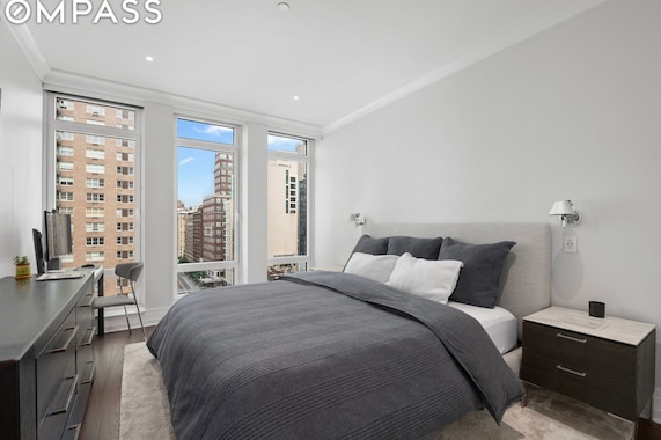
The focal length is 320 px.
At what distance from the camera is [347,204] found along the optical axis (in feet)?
15.5

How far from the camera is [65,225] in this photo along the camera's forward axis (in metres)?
2.91

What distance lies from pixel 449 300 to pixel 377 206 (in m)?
1.82

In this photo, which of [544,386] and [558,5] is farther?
[558,5]

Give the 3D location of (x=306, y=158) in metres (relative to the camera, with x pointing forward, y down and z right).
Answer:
(5.50, -1.07, -0.43)

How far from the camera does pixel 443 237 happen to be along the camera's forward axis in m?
3.14

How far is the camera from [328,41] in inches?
112

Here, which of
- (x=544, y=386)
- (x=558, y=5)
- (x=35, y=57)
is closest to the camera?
(x=544, y=386)

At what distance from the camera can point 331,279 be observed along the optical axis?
9.08 feet

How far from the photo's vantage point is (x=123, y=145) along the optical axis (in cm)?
397

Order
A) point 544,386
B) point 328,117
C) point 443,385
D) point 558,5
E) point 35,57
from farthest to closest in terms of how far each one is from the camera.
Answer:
point 328,117 > point 35,57 > point 558,5 > point 544,386 > point 443,385

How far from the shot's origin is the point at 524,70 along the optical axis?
8.80 feet

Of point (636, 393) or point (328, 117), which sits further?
point (328, 117)

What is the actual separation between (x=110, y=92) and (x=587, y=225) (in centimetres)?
486

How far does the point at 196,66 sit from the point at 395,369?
3.37m

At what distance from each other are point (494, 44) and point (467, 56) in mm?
261

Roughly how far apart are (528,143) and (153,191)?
4.06 meters

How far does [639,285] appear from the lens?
2.08 m

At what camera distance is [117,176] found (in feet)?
12.8

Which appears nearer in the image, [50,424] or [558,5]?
[50,424]

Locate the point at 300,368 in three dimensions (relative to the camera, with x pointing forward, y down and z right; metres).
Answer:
(1.35, 0.64, -0.13)

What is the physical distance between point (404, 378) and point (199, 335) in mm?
1119

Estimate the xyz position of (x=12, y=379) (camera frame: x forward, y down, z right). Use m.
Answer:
(0.89, 0.46, -0.91)
